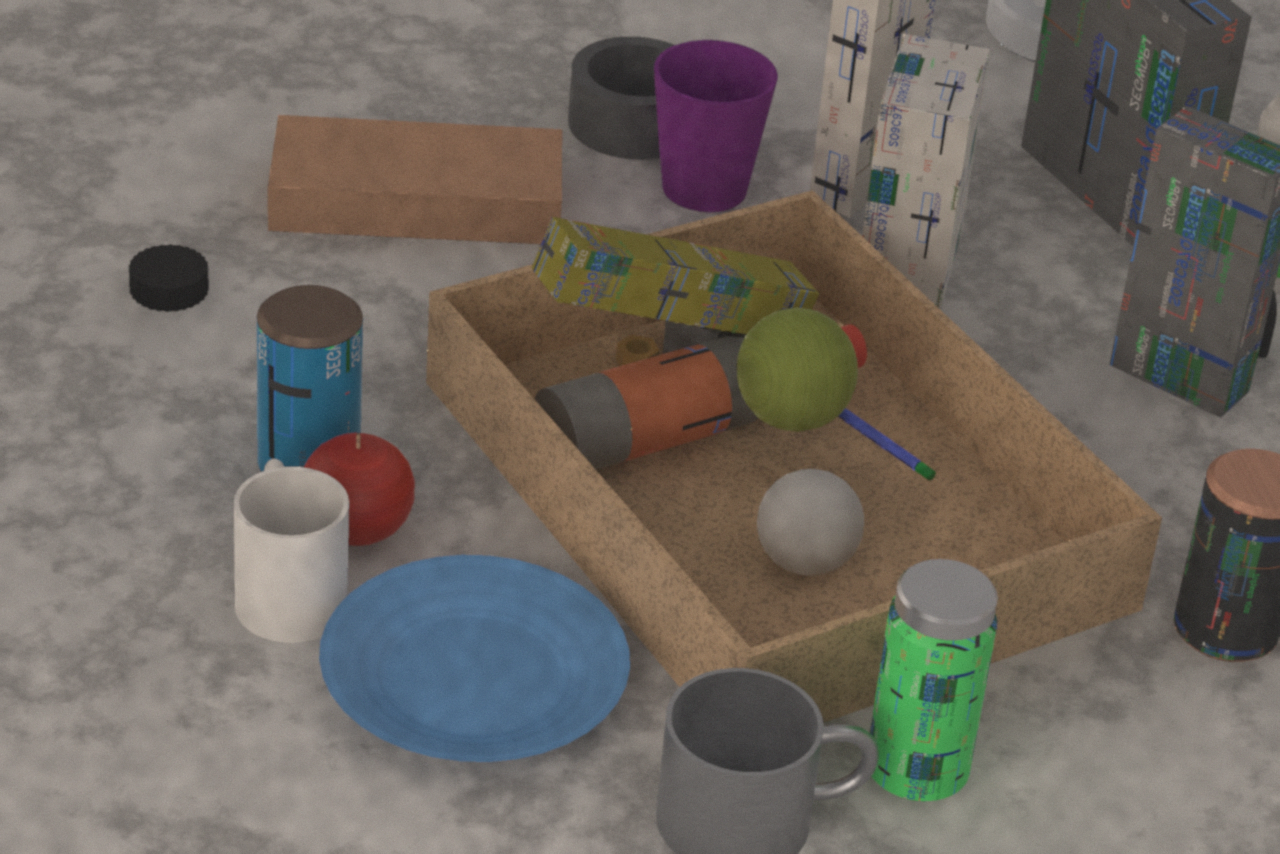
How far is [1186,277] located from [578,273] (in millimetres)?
421

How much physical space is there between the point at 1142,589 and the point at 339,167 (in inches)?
26.13

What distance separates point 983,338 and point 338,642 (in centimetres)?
56.4

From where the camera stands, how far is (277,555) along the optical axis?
6.000 ft

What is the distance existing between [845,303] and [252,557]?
0.52 metres

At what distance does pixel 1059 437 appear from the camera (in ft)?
6.46

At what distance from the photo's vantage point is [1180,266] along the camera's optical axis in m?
2.08

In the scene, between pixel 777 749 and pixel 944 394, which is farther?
pixel 944 394

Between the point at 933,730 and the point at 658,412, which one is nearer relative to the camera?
the point at 933,730

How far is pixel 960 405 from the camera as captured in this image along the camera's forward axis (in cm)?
206.2

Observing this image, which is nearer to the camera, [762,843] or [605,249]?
[762,843]

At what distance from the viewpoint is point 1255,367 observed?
85.37 inches

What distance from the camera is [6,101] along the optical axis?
2.33 m

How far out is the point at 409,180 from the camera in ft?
7.26

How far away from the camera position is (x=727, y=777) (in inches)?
66.79

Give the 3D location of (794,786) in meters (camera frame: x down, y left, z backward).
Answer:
(0.198, -0.085, -1.713)

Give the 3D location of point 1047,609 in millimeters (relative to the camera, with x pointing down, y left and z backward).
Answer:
(111, -249, -1897)

